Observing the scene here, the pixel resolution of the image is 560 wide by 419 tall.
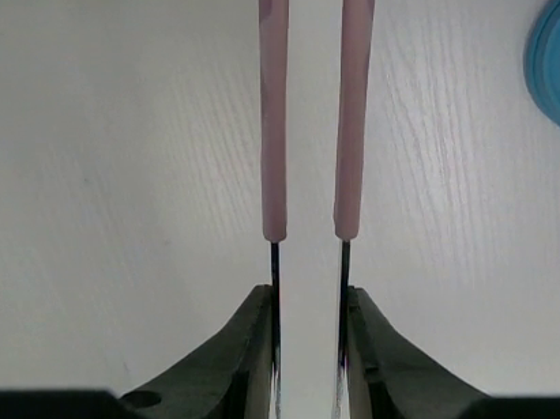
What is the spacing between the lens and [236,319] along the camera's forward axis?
11.2 centimetres

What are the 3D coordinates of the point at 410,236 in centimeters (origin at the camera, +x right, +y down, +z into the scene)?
(7.2, 1.5, 28.7)

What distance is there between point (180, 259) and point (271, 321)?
0.646ft

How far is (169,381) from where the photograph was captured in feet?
0.267

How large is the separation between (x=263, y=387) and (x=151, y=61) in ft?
0.705

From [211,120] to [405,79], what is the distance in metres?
0.100

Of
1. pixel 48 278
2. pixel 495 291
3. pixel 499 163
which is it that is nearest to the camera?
pixel 499 163

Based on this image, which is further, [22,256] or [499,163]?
[22,256]

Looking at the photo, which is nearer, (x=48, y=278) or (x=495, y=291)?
(x=495, y=291)

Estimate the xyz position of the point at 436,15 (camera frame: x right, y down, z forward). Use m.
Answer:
(0.075, -0.092, 0.250)

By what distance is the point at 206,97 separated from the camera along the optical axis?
0.274 m

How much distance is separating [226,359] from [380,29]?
0.678ft

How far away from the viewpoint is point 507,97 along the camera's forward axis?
10.18 inches

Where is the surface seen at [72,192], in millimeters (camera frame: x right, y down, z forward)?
(-112, -9, 297)

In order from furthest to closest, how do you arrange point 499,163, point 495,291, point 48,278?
point 48,278 > point 495,291 > point 499,163

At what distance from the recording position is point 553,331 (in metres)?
0.298

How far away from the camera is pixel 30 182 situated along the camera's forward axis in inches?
11.73

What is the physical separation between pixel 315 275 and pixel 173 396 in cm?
23.1

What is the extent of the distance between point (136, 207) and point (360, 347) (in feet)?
0.732

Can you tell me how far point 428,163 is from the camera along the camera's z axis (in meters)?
0.273

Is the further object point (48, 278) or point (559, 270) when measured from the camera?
point (48, 278)

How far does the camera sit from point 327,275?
30.0cm

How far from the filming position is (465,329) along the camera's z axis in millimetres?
303
